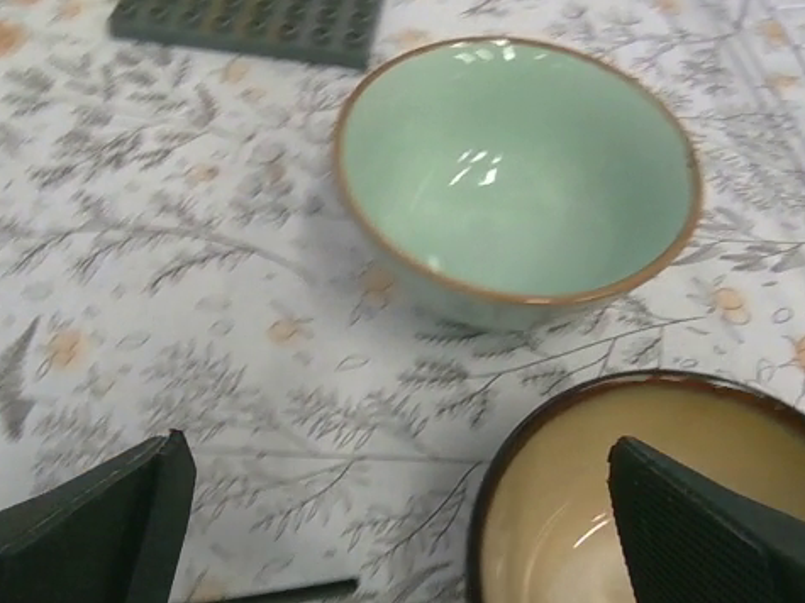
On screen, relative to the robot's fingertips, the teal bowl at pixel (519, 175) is higher.
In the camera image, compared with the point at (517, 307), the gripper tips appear lower.
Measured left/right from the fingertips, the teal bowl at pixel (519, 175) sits 5 cm to the right.
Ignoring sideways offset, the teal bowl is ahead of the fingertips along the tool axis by 15 cm.
